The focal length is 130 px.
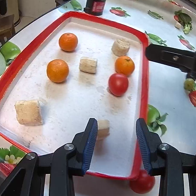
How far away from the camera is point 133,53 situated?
0.265 meters

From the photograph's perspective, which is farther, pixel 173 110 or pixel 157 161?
pixel 173 110

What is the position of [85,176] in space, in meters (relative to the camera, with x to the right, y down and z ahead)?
(-0.018, 0.094, 0.137)

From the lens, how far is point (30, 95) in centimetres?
17.7

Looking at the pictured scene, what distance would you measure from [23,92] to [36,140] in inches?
2.92

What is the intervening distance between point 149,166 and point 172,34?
1.526 ft

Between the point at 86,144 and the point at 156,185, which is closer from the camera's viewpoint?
the point at 86,144

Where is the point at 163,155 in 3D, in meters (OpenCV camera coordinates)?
(0.039, 0.037, 0.069)

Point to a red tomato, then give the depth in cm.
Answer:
(118, 84), 18.5 cm

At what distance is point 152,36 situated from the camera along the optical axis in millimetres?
332

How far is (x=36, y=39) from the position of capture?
0.201 m

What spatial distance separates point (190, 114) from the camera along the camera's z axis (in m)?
0.211

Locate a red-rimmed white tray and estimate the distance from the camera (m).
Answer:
[145, 84], 0.197 m

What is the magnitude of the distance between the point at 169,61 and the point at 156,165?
92 millimetres

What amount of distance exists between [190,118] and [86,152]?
221mm

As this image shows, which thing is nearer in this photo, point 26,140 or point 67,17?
point 26,140

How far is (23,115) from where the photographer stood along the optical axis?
137 millimetres

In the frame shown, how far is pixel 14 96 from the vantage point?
170 mm

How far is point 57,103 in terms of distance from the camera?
0.180 meters
